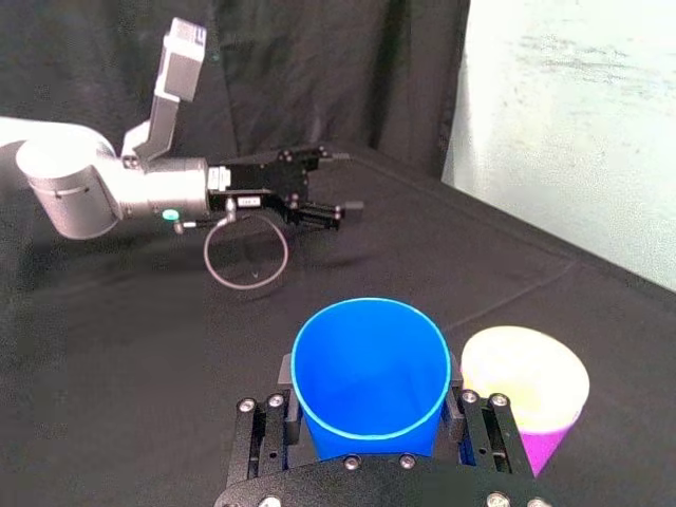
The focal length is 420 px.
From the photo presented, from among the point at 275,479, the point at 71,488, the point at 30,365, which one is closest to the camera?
the point at 275,479

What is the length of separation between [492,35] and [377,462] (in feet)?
3.079

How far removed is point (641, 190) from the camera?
672 millimetres

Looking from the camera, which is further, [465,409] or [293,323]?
[293,323]

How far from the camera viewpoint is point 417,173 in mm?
725

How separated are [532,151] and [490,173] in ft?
0.424

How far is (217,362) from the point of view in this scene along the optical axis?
1.172 feet

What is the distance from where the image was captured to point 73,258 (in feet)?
1.673

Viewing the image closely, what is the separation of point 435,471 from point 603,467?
0.220m

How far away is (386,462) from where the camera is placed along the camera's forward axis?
0.122 meters

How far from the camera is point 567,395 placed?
0.205 metres

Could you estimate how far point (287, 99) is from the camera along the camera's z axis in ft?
2.668

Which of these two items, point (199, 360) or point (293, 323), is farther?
point (293, 323)

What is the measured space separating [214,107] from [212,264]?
40.2 centimetres

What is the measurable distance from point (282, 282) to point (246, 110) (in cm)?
46.8

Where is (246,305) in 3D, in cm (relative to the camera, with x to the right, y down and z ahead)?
(-9.7, 4.6, 42.2)

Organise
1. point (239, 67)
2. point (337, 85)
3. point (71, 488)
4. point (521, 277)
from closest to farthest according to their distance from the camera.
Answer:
point (71, 488) < point (521, 277) < point (239, 67) < point (337, 85)

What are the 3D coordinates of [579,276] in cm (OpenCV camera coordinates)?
(25.8, 1.7, 45.0)

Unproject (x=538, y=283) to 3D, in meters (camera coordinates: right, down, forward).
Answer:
(0.209, 0.025, 0.441)

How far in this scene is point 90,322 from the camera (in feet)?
1.329

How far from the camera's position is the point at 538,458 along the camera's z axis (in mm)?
217

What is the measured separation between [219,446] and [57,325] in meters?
0.233

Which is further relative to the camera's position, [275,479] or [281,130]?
[281,130]
